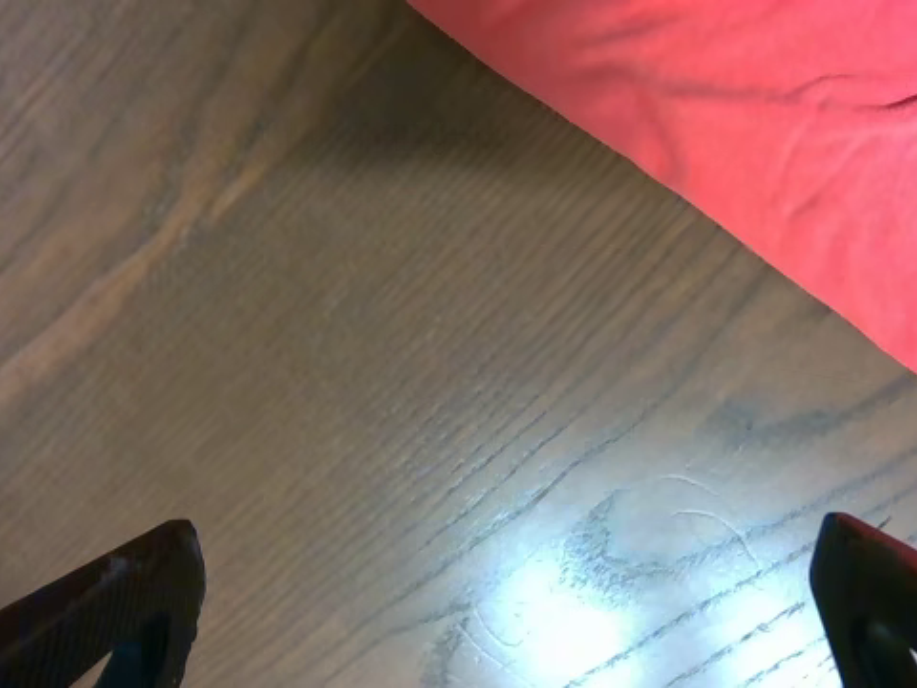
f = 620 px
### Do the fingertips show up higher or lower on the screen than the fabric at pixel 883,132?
Lower.

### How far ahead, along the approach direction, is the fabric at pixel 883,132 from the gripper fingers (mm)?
151 millimeters forward.

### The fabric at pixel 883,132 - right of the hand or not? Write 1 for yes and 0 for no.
1

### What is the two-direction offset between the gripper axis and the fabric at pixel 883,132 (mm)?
130 millimeters right, then 49 millimeters up.

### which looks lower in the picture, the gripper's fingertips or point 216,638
Point 216,638.

